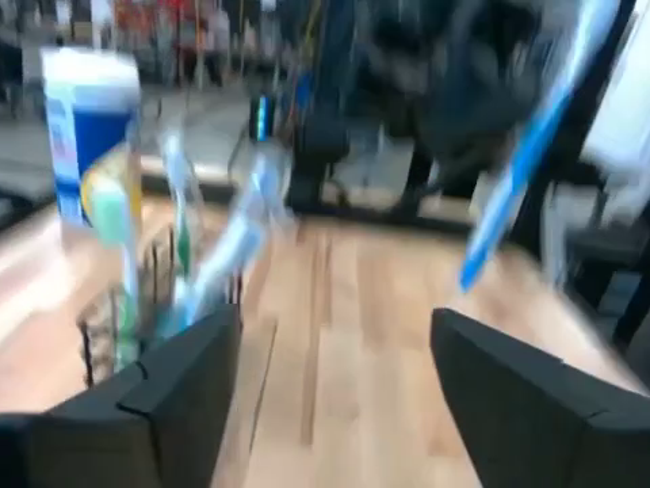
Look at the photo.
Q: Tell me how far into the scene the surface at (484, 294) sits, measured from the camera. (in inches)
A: 28.6 inches
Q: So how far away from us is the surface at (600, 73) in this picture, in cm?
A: 67.6 centimetres
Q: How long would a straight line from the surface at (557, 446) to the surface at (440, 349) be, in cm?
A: 3.8 centimetres
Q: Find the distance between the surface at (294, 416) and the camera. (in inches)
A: 16.3 inches
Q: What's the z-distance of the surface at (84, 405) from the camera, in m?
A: 0.058 metres
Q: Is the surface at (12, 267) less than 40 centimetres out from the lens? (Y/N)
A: N
